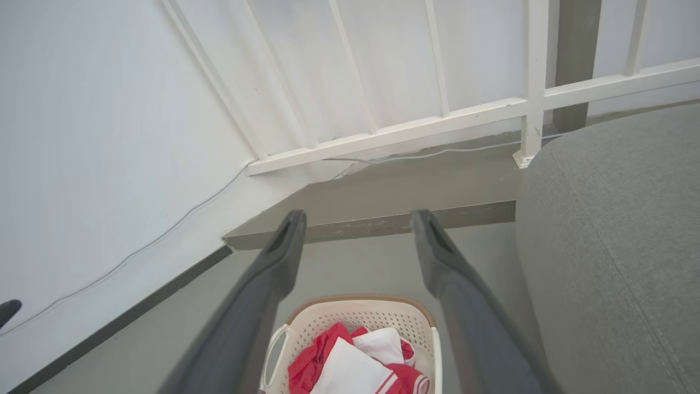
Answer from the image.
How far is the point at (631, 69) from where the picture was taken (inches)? 21.7 in
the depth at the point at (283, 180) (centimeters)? 100.3 cm
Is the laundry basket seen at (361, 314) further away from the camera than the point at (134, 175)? No
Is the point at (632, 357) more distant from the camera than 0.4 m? No
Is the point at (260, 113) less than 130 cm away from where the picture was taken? Yes
